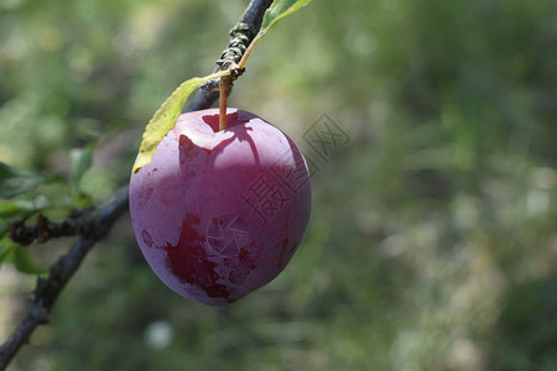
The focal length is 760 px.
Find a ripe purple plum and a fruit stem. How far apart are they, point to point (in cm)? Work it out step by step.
Ripe purple plum: at (219, 205), depth: about 19.5 cm
Fruit stem: at (223, 103), depth: about 19.4 cm
Offset in the image plane: about 2.6 cm
Depth offset = 19.5 - 19.4 = 0.1 cm
Total distance = sqrt(offset in the image plane^2 + depth offset^2) = sqrt(2.6^2 + 0.1^2) = 2.6 cm
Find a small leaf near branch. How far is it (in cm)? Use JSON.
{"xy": [167, 118], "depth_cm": 18.9}
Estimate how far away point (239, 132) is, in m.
0.199
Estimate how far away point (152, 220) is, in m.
0.203
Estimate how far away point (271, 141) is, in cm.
20.1
